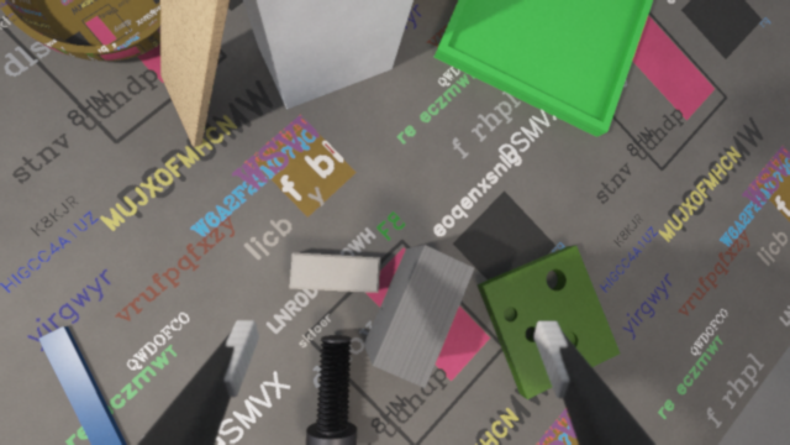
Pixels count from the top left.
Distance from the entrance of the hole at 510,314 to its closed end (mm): 4
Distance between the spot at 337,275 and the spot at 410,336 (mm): 65
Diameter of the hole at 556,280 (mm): 15
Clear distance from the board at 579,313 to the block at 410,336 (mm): 25
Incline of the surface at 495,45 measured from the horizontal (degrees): 0
